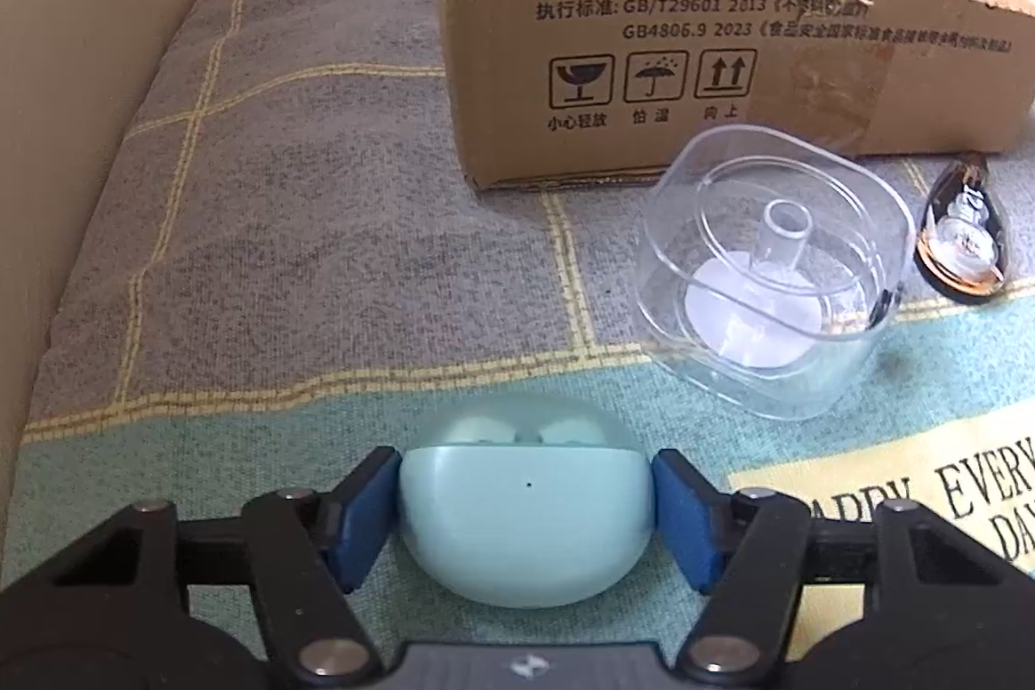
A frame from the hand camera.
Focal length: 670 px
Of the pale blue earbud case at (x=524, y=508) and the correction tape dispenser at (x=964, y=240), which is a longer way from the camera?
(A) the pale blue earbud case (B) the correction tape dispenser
B
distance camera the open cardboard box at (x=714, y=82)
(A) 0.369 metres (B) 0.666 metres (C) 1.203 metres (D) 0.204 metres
D
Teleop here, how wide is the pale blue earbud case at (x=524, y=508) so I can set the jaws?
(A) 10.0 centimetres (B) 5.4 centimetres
B
